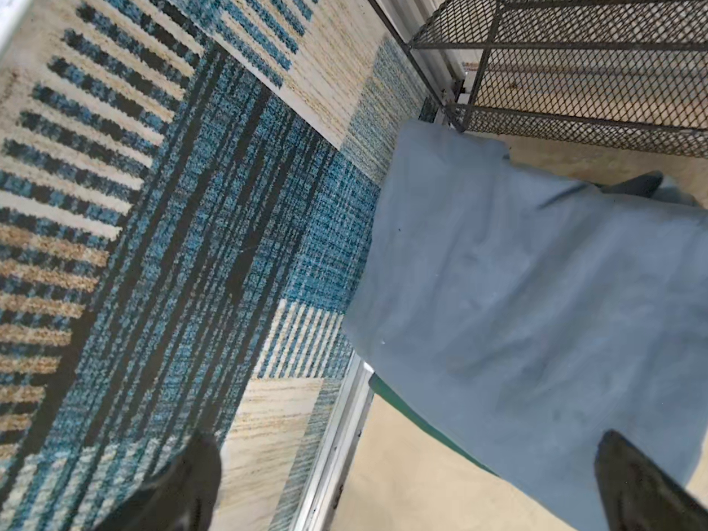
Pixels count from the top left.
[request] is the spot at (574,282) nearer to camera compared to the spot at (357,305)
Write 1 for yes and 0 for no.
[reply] 1
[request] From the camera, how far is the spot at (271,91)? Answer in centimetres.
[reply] Approx. 29.4cm.
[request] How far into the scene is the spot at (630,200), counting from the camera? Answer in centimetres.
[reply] Approx. 23.4cm.
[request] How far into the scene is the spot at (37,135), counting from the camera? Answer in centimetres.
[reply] Approx. 20.9cm.
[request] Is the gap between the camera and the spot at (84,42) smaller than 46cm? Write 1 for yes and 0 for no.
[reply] 1
